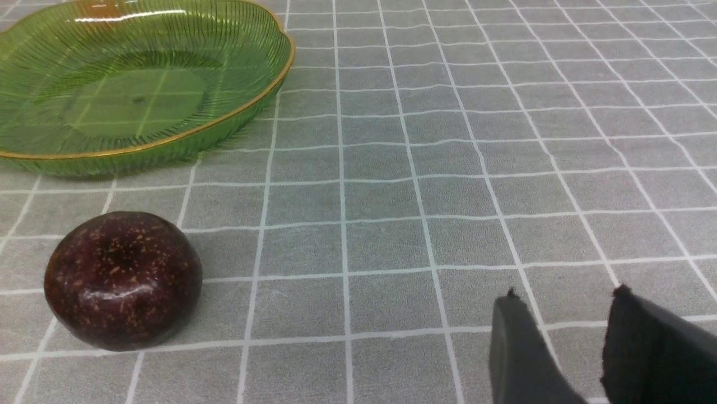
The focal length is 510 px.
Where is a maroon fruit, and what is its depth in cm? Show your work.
Pixel: (123, 278)
Opposite edges: (82, 223), (165, 339)
Apparent size = sqrt((165 - 82)**2 + (339 - 223)**2) = 143 px
True size ~ 6.6 cm
Distance = focal length * true size / apparent size = 510 * 6.6 / 143 = 23.5 cm
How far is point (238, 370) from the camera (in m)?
0.243
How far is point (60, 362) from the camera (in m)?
0.244
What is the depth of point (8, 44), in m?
0.400
